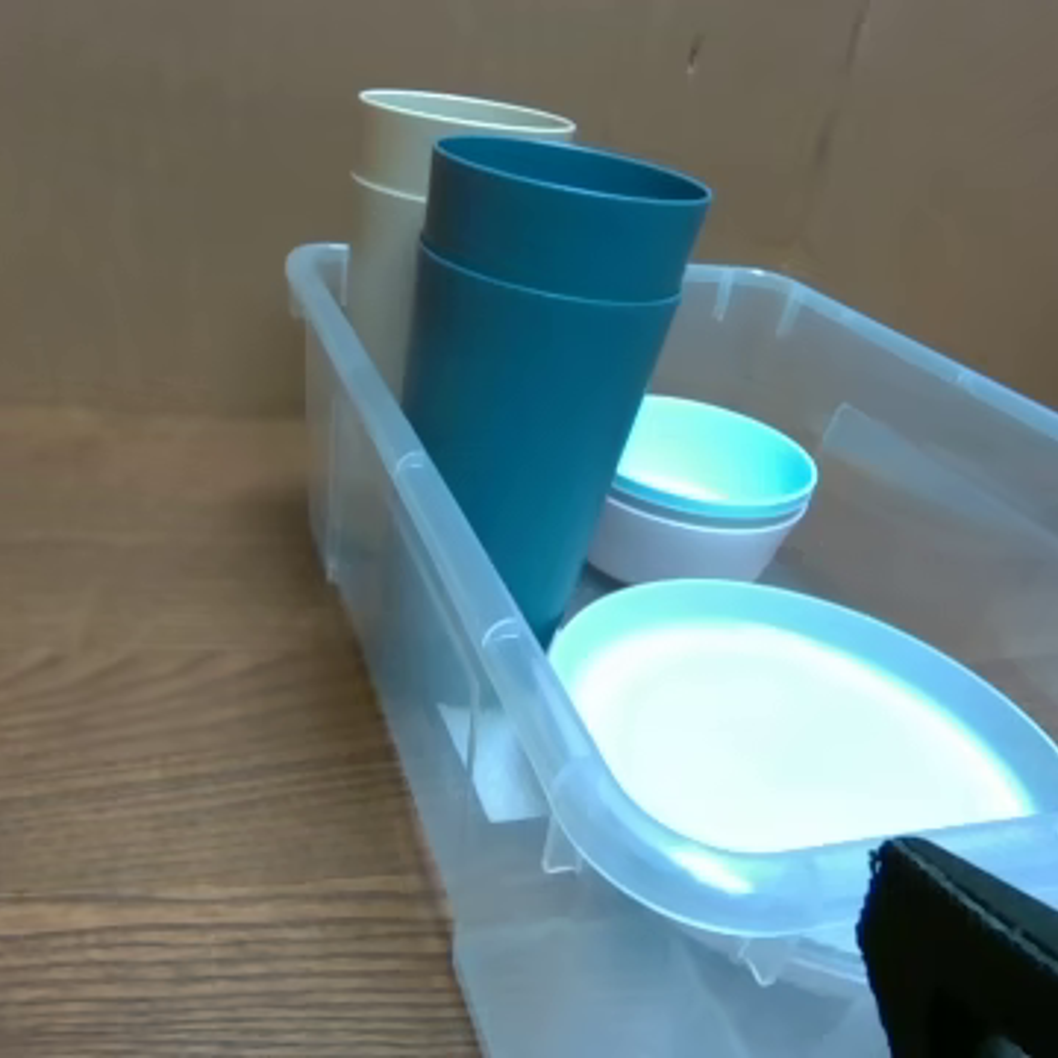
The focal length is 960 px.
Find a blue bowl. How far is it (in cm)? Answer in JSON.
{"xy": [709, 468], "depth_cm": 47.6}
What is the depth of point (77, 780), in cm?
32.4
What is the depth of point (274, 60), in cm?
51.0
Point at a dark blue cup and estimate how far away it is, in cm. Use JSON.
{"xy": [565, 218], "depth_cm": 27.1}
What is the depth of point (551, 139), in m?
0.36
